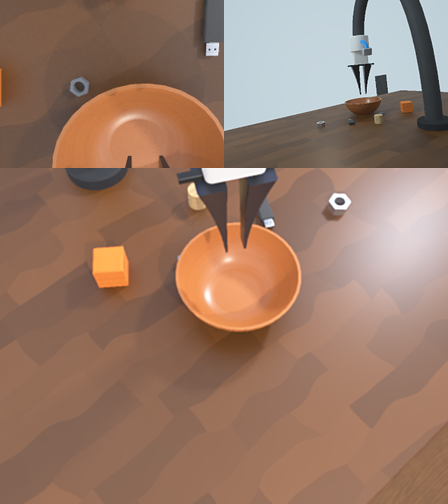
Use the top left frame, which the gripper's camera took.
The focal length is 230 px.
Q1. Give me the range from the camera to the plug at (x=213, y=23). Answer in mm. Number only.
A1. 203

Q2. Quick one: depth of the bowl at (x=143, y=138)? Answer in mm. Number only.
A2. 229

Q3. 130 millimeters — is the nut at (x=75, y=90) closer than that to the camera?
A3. no

